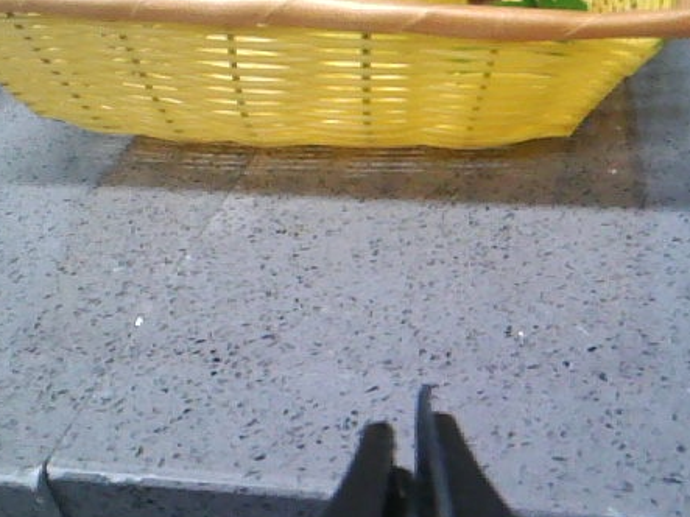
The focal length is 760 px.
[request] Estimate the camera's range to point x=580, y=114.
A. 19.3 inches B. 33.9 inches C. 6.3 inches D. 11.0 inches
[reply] D.
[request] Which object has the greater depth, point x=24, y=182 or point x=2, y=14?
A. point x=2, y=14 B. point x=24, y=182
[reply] B.
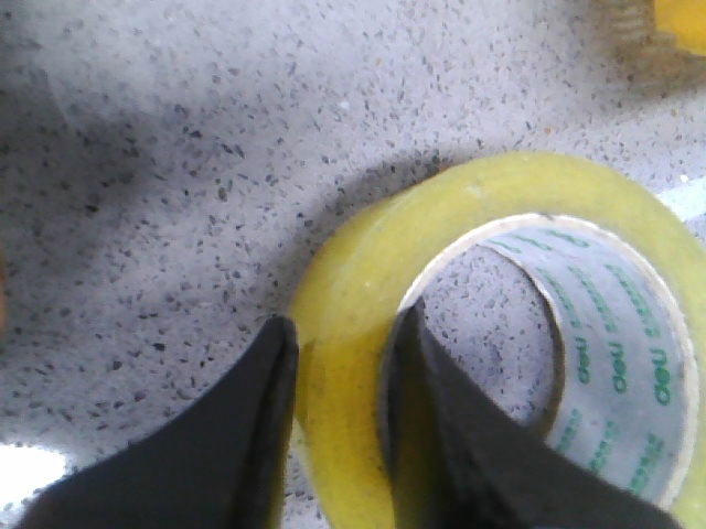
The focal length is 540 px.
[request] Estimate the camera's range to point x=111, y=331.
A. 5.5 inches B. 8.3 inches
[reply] A.
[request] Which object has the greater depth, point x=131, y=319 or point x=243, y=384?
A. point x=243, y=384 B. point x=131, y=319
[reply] B.
